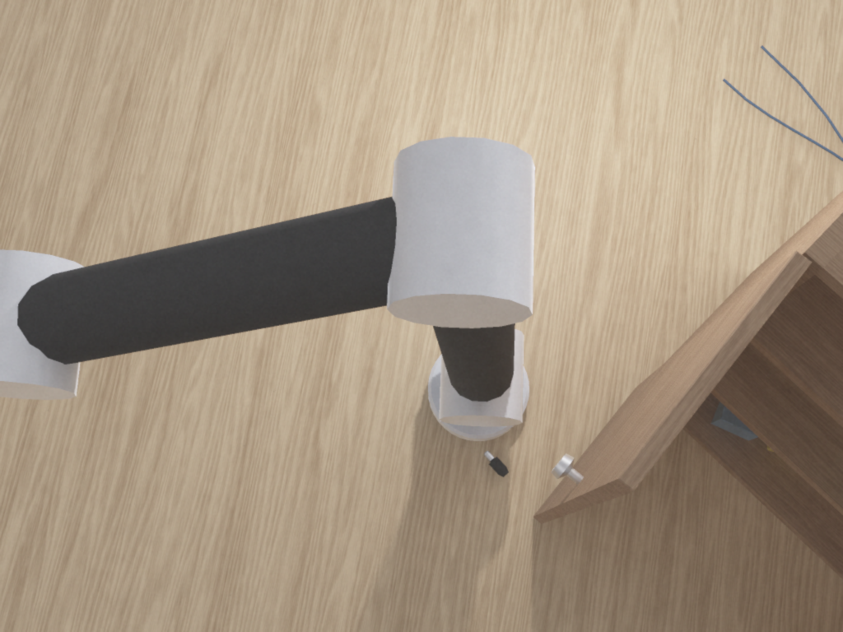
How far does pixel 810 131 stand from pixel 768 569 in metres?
0.605

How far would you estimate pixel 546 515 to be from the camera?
48.14 inches

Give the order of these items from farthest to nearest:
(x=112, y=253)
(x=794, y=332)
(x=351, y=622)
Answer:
(x=112, y=253), (x=351, y=622), (x=794, y=332)

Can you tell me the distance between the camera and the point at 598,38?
1.495 meters

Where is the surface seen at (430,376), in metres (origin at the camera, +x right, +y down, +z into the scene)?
(0.012, 0.078, 1.351)

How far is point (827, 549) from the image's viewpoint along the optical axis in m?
1.312

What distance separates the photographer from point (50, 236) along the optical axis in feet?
4.699

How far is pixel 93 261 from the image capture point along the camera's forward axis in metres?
1.424

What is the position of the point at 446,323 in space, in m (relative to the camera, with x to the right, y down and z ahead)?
(0.018, 0.006, 0.754)

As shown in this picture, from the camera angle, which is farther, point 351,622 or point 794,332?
point 351,622

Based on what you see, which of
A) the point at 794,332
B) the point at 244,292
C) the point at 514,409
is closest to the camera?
the point at 244,292

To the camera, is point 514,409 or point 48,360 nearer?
point 48,360

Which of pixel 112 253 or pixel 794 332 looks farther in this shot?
pixel 112 253

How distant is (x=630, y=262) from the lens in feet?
4.654

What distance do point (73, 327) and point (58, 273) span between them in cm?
6.0

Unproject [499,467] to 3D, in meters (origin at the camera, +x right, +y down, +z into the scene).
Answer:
(0.100, 0.194, 1.341)

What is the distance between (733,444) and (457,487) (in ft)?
1.180

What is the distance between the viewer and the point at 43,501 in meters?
1.350

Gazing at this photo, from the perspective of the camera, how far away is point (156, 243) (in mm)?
1429

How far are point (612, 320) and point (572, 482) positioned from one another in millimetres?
334

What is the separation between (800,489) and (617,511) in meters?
0.234

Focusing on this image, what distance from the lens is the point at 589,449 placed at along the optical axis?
1285 millimetres

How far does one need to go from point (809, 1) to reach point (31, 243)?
1152 millimetres
